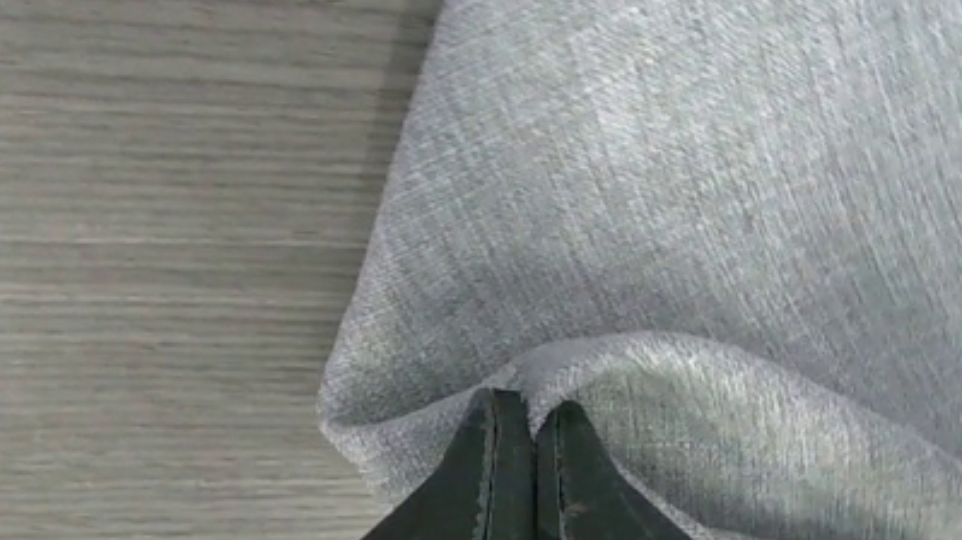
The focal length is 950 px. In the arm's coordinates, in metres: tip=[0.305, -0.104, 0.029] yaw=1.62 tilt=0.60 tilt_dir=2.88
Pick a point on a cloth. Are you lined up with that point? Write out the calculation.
Cloth: at (864, 138)
Going straight down, the gripper lands at: (513, 381)
Offset right in the image ≈ 0.059 m
Offset up in the image ≈ 0.041 m
Image right, in the arm's axes = (cos(yaw), sin(yaw)) = (cos(1.62), sin(1.62)) = (-0.049, 0.999)
Image up, in the arm's axes = (-sin(yaw), cos(yaw)) = (-0.999, -0.049)
Move = offset right · image right + offset up · image up = 0.059 · (-0.049, 0.999) + 0.041 · (-0.999, -0.049) = (-0.044, 0.057) m
New position = tip + move = (0.305, -0.104) + (-0.044, 0.057) = (0.261, -0.047) m
Length of the move = √((-0.044)² + 0.057²) = 0.072 m
Lined up (within 0.02 m)? 0.072 ≥ 0.02, so no
